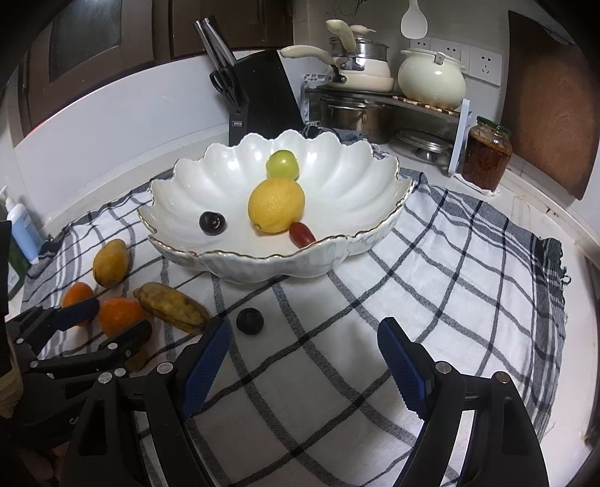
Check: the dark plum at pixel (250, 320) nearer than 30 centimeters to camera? Yes.
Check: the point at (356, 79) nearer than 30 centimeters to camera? No.
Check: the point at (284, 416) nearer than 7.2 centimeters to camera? No.
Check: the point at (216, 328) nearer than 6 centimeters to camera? No.
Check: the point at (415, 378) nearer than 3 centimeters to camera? No.
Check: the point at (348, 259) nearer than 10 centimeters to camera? No.
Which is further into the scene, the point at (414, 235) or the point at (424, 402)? The point at (414, 235).
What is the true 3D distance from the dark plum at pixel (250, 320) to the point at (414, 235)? 20.2 centimeters.
